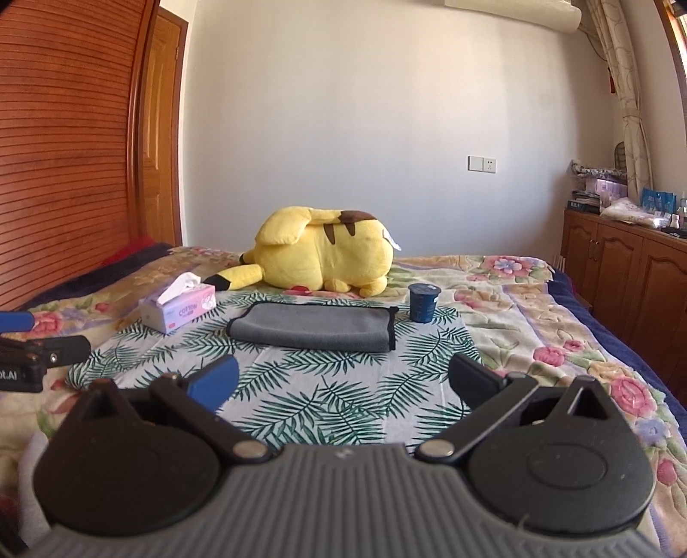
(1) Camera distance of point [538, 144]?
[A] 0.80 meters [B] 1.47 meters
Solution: [B] 1.47 meters
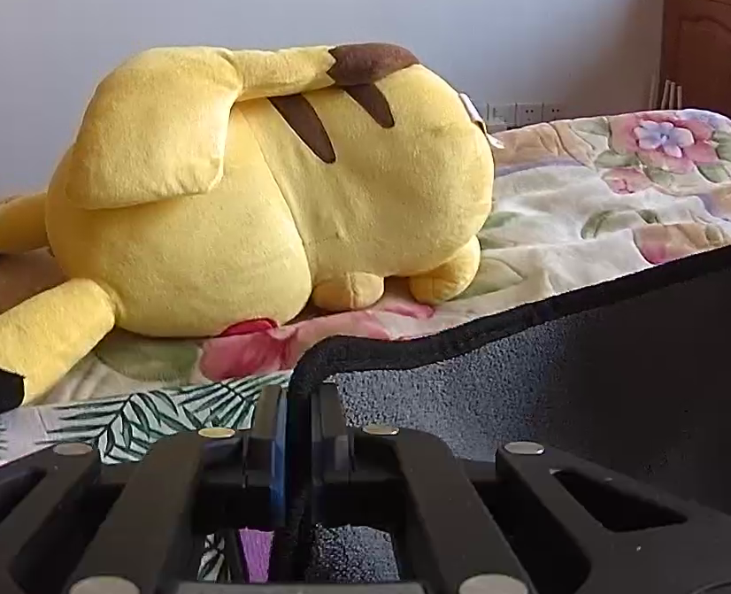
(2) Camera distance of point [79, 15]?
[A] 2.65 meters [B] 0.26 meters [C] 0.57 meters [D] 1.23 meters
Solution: [D] 1.23 meters
